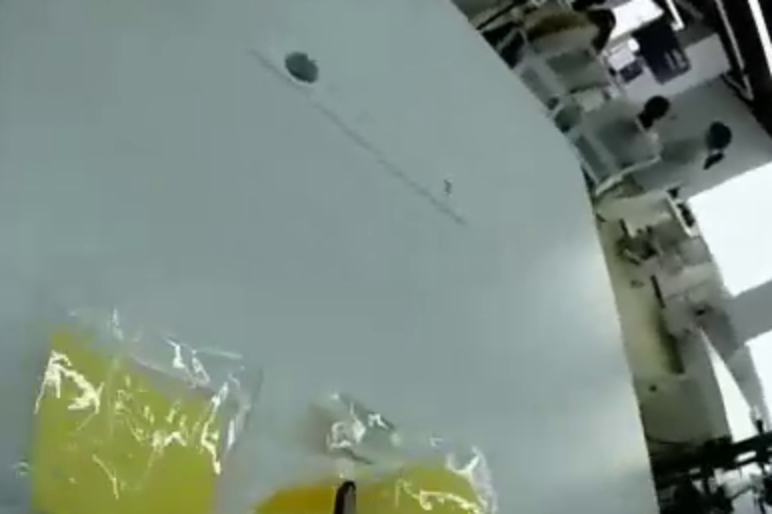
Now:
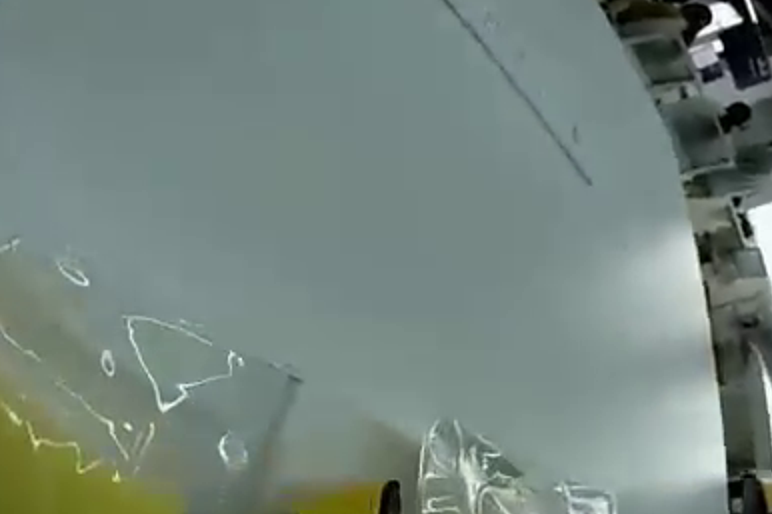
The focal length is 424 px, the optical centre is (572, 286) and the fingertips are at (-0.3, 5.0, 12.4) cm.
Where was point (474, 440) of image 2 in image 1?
[363, 408]
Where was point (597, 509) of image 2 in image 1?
[457, 455]
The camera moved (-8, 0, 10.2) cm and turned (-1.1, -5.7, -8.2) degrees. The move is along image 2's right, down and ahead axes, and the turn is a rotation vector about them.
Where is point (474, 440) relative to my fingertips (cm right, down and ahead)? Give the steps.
In image 1: (363, 408)
Lens distortion: too large to triangulate
Depth by eye ≈ 16.1 cm
Right of the camera ≈ -4.0 cm
Down from the camera ≈ 6.3 cm
Offset = (right, down, depth) − fingertips = (-4.0, 6.3, 16.1) − (-0.3, 5.0, 12.4) = (-3.7, 1.3, 3.7) cm
Would closing now pinch that exact spot? no
